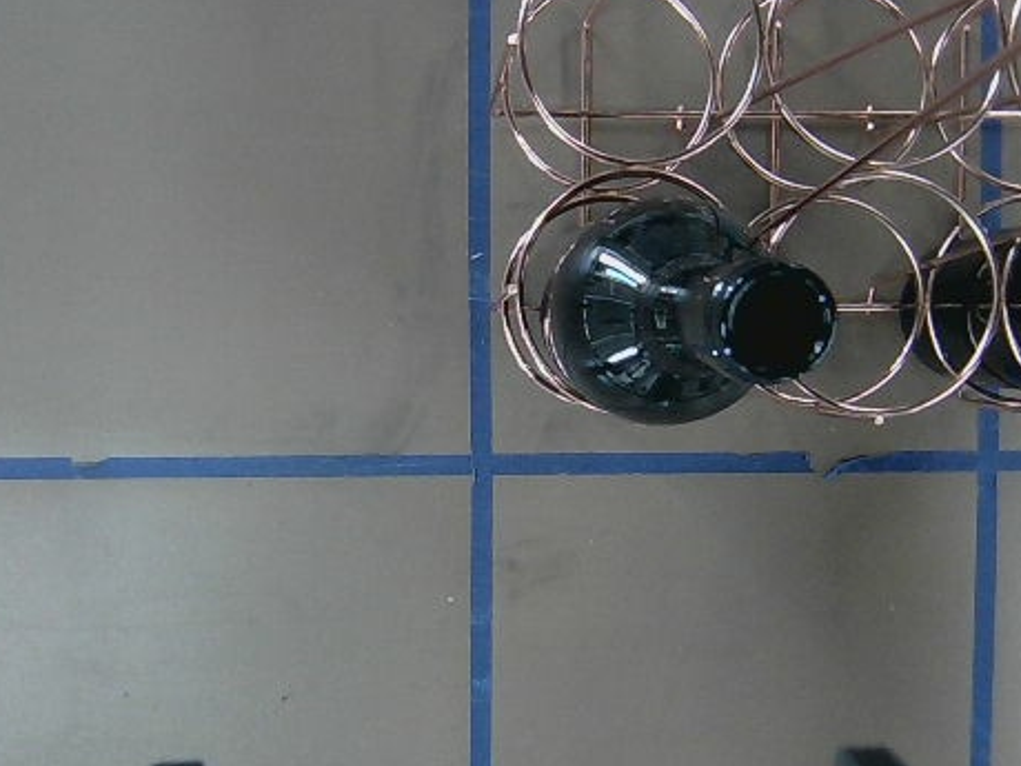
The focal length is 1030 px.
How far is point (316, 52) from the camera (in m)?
0.469
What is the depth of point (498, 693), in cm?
48.4
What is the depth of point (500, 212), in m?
0.473
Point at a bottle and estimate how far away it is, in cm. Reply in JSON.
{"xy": [671, 314], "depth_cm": 27.6}
